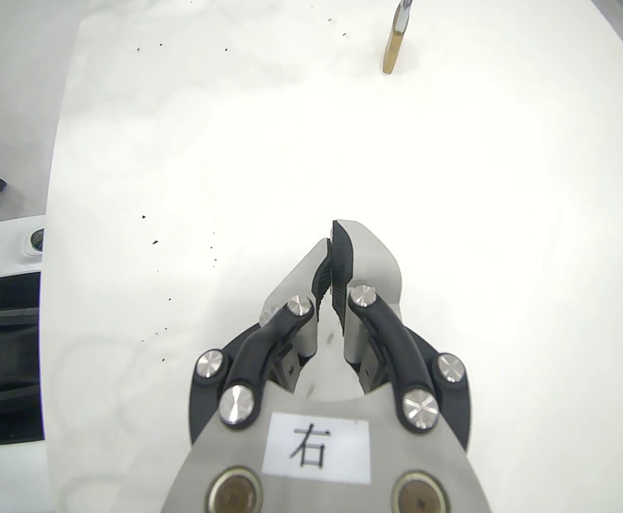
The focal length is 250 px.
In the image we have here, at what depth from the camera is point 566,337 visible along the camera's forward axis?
14.9 centimetres

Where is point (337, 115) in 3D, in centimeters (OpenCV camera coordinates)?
(2.1, -11.0, 18.3)

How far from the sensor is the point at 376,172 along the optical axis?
173 mm

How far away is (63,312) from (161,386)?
0.087 metres

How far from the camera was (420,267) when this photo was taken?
15.9cm

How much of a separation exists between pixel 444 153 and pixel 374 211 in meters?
0.071

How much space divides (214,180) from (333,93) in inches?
4.58

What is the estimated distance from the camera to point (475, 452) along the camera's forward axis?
13.9 centimetres

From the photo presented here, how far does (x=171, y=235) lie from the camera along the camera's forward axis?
168 mm

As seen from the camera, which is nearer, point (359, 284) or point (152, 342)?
point (359, 284)

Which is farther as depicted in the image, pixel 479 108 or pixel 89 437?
pixel 479 108

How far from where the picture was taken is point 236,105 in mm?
188

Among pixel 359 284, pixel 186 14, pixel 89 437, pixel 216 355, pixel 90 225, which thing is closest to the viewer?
pixel 216 355

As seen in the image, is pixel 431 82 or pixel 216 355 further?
pixel 431 82

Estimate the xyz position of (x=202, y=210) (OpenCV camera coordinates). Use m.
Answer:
(-0.076, -0.033, 0.171)

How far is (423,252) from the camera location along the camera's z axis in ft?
0.527

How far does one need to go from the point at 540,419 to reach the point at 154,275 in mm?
254

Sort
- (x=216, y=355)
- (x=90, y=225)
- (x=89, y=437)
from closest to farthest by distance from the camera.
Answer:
(x=216, y=355), (x=89, y=437), (x=90, y=225)

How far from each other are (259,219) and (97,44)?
252 mm

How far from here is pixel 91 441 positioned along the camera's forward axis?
0.475 ft

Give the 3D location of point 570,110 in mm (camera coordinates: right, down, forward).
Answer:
(221, -123, 182)

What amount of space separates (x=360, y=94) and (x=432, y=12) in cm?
12.9

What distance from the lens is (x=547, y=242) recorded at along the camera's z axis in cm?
16.0
